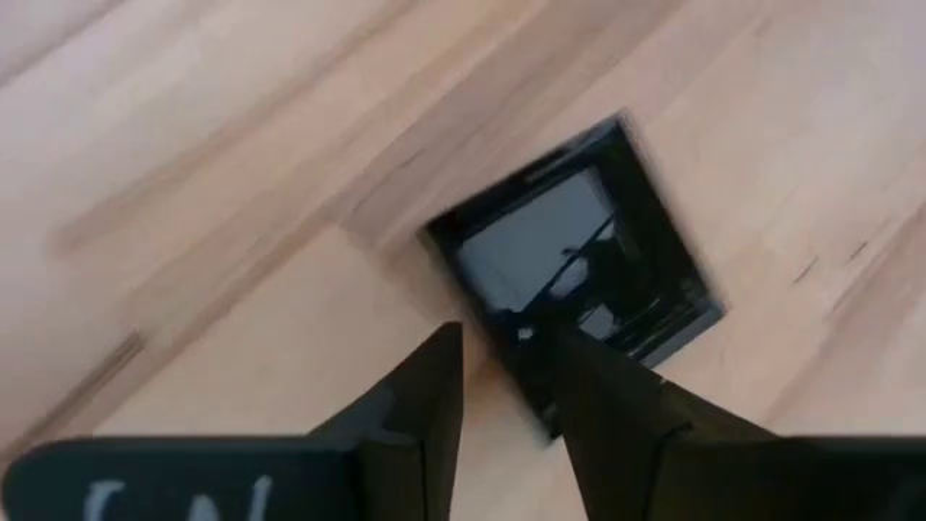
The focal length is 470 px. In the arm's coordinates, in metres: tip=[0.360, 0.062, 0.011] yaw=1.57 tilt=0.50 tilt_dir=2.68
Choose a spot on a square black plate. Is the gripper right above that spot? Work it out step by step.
Square black plate: at (565, 251)
Going straight down, the gripper lands at: (495, 343)
Gap right in the picture ≈ 0.019 m
Gap up in the picture ≈ 0.024 m
Picture right, in the arm's axes = (cos(yaw), sin(yaw)) = (cos(1.57), sin(1.57)) = (0.001, 1.000)
Picture up, in the arm's axes = (-sin(yaw), cos(yaw)) = (-1.000, 0.001)
Move = gap right × picture right + gap up × picture up = 0.019 × (0.001, 1.000) + 0.024 × (-1.000, 0.001) = (-0.024, 0.019) m
Target = tip + move = (0.360, 0.062) + (-0.024, 0.019) = (0.336, 0.081) m
Length of the move = √((-0.024)² + 0.019²) = 0.031 m
Lined up (within 0.02 m)? 0.031 ≥ 0.02, so no
